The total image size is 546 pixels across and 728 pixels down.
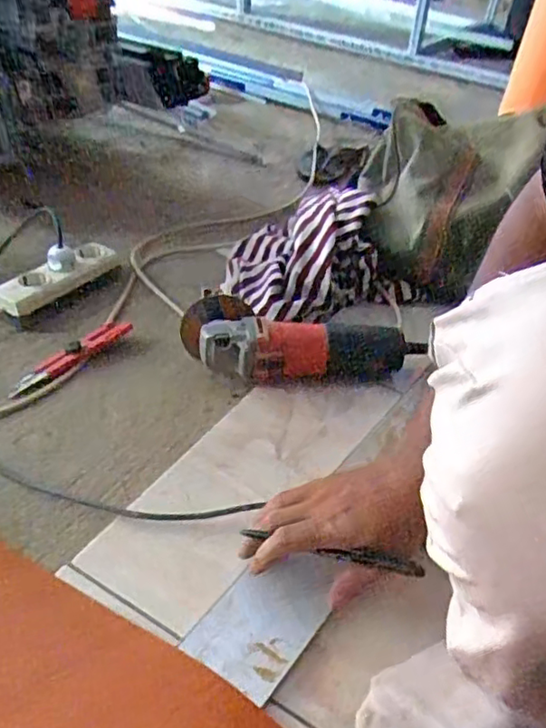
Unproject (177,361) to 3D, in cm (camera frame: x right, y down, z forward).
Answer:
(-12.0, -0.2, 78.3)

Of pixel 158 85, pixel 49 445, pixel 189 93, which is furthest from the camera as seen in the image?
pixel 189 93

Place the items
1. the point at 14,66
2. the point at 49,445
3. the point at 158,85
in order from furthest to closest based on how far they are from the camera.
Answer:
the point at 158,85 > the point at 14,66 > the point at 49,445

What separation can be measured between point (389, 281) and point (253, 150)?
71.6cm

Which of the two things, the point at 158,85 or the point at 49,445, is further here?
the point at 158,85

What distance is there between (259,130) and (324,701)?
140.7 cm

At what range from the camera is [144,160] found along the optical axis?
1445mm

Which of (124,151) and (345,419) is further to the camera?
(124,151)

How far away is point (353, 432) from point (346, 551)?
0.23 m

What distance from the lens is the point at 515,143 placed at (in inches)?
36.73

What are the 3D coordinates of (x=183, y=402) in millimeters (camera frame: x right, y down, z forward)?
(-106, 46, 732)

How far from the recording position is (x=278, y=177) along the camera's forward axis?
1.38 m

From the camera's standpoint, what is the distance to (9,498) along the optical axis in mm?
600

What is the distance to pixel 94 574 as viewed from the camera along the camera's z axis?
526mm

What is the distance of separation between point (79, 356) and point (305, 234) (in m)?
0.36

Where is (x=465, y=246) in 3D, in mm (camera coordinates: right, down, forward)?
(278, -168, 891)

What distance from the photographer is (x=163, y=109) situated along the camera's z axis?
141.5 cm

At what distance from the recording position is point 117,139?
1413 mm

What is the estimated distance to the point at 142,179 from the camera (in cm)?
144.1

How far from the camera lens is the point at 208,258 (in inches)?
40.86

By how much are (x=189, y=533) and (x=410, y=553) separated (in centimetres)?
20.6

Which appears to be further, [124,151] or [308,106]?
[308,106]

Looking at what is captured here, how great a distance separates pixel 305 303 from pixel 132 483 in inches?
13.30
